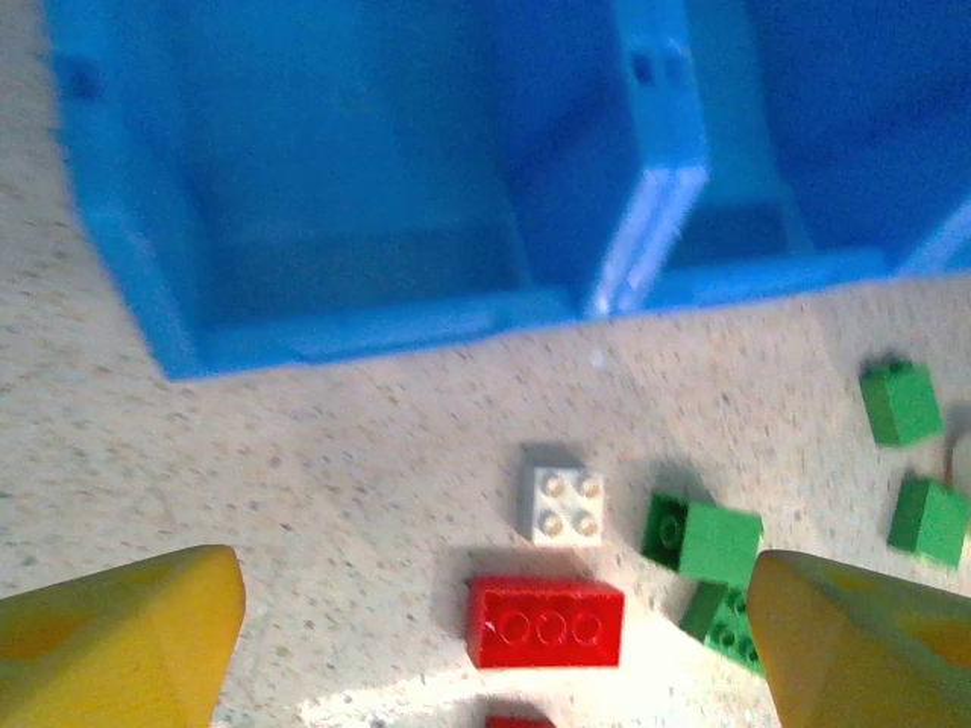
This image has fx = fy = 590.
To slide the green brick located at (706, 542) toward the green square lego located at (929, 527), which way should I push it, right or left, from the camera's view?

Right

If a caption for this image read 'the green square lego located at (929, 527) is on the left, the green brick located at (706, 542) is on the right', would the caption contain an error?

Yes

